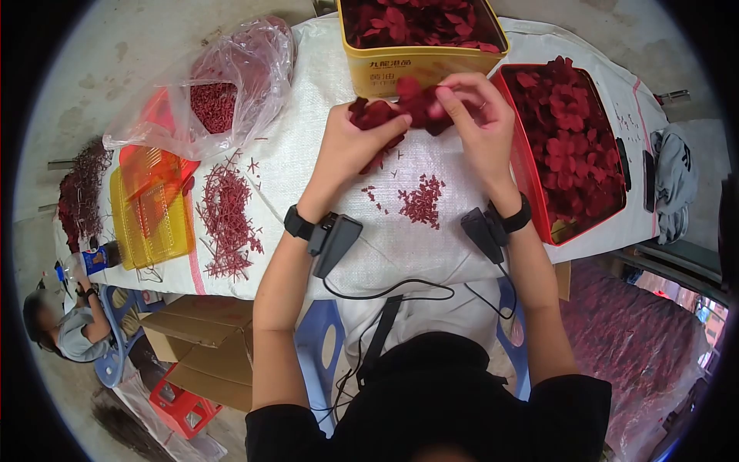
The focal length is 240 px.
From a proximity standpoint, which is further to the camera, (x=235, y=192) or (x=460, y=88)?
(x=235, y=192)

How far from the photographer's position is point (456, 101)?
186 millimetres

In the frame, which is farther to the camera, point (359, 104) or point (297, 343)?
point (297, 343)

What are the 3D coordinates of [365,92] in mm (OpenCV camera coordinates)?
(-14, -182, 265)

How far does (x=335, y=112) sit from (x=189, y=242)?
0.33 m

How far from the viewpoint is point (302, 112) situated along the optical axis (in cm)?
28.8

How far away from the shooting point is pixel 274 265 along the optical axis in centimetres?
26.4

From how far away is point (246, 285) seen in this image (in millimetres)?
331

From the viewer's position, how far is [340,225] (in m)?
0.24

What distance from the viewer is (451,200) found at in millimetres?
308

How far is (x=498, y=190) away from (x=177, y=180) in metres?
0.48

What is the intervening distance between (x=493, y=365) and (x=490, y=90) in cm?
128.8

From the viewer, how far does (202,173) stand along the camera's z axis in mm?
304

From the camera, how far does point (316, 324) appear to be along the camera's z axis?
0.43 meters

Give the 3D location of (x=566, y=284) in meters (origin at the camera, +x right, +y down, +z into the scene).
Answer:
(0.605, 0.160, 0.562)

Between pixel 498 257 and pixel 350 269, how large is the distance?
0.20 m

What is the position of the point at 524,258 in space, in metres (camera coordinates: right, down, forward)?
(0.191, 0.032, 0.263)

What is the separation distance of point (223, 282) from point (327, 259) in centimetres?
22.5

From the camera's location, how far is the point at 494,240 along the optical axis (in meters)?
0.25

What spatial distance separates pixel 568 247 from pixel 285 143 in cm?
48.1

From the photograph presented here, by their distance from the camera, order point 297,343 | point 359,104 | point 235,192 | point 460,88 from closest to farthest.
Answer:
point 460,88
point 359,104
point 235,192
point 297,343

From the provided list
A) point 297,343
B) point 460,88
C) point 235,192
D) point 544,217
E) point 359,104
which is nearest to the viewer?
point 460,88
